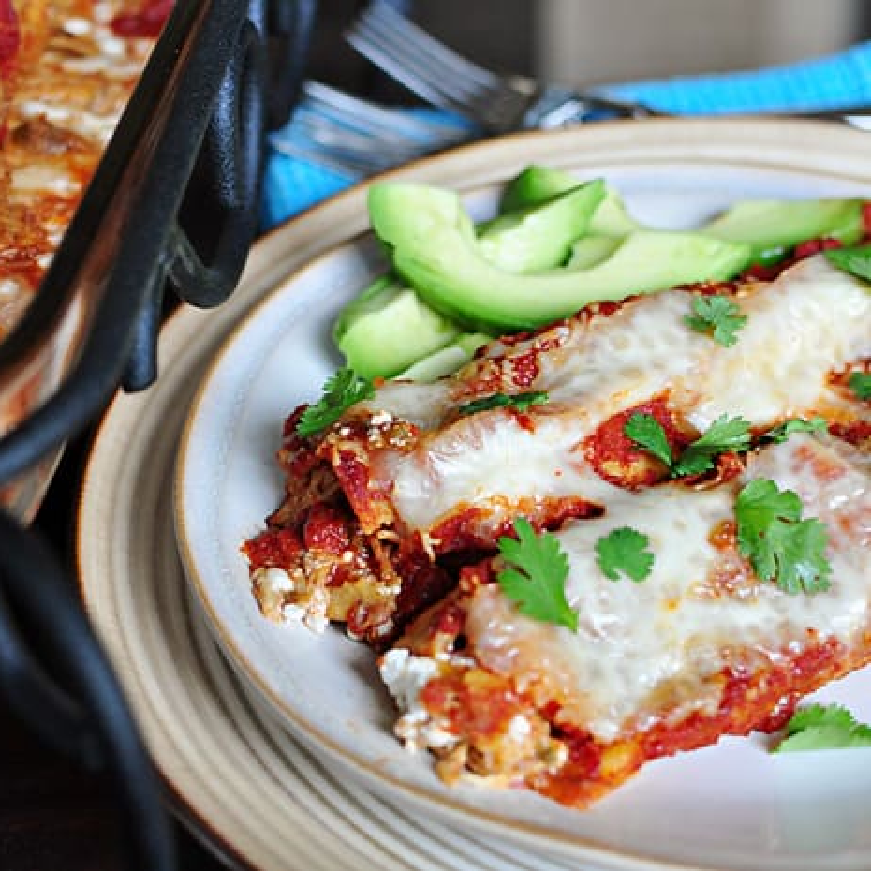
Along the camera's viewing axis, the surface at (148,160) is 45.0 cm out.
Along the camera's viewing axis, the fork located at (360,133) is 65.6 cm out.
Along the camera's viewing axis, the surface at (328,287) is 57.2 cm out.
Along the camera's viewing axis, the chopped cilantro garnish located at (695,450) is 50.3 cm out.
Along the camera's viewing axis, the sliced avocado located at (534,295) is 55.9 cm out.
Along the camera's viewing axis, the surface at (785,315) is 52.3 cm out.
